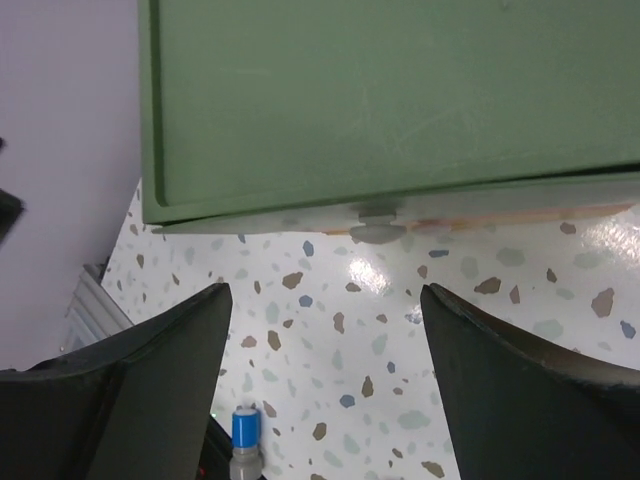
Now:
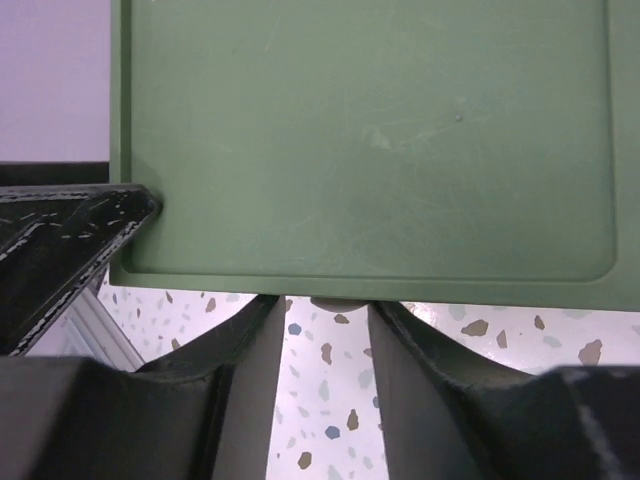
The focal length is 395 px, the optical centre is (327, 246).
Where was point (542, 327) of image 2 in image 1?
[554, 280]
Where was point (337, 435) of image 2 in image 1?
[352, 403]
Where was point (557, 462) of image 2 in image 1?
on the gripper
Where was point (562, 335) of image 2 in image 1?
[574, 287]
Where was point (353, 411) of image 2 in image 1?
[367, 378]
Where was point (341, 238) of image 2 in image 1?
[386, 134]
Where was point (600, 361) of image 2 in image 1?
[611, 312]
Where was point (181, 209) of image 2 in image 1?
[215, 135]
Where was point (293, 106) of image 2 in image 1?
[332, 16]
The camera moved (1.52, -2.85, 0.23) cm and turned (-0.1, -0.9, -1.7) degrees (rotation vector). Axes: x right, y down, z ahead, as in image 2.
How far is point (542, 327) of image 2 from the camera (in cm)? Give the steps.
Match in image 1: (554, 280)
Lens distortion: small
Corrected for the turn = (554, 280) rotated by (0.1, 0.9, 1.7) degrees = (561, 286)
Disparity in y = 286 − 327 = -41 px
Pixels from centre = 286 − 246 = 40 px
Depth = (focal length × move down − pixels from centre × move ahead) / disparity = (395 × (-2.85) − 40 × 0.23) / (-41) = (-1125.75 − 9.2) / (-41) = -1134.95 / (-41) = 27.7 cm
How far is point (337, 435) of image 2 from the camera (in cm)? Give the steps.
Match in image 1: (352, 403)
Lens distortion: small
Corrected for the turn = (352, 403) rotated by (0.1, 0.9, 1.7) degrees = (354, 403)
Disparity in y = 403 − 435 = -32 px
Pixels from centre = 403 − 246 = 157 px
Depth = (focal length × move down − pixels from centre × move ahead) / disparity = (395 × (-2.85) − 157 × 0.23) / (-32) = (-1125.75 − 36.11) / (-32) = -1161.86 / (-32) = 36.3 cm
